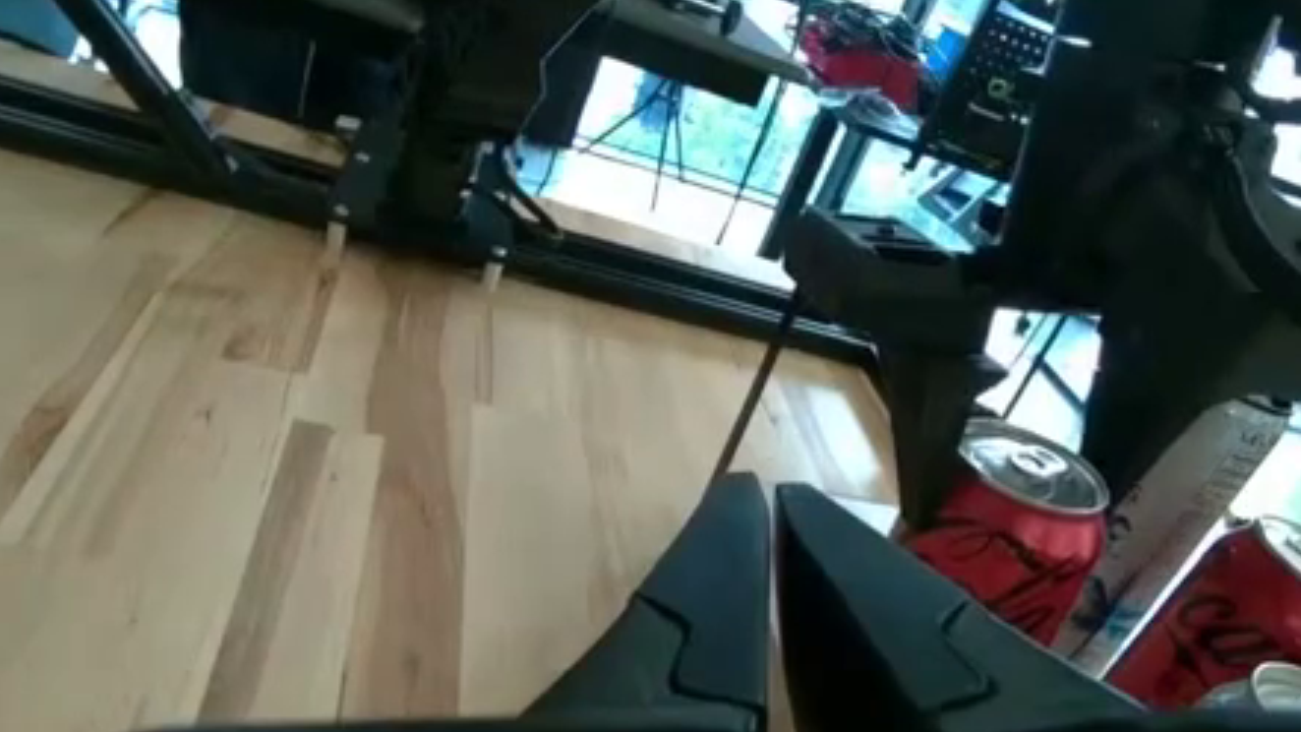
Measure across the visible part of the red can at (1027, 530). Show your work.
Actual span ~ 5.4 cm
Opposite edges: (953, 489), (1092, 567)
Span in the image = sqrt((1092 - 953)**2 + (567 - 489)**2) = 159 px
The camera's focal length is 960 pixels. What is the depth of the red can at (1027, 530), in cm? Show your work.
Distance = focal length * actual span / span in the image = 960 * 5.4 / 159 = 32.6 cm
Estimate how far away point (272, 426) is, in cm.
46.0
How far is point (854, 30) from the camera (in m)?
2.763
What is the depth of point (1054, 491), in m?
0.310
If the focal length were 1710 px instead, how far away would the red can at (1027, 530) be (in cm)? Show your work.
Distance = focal length * actual span / span in the image = 1710 * 5.4 / 159 = 58.1 cm
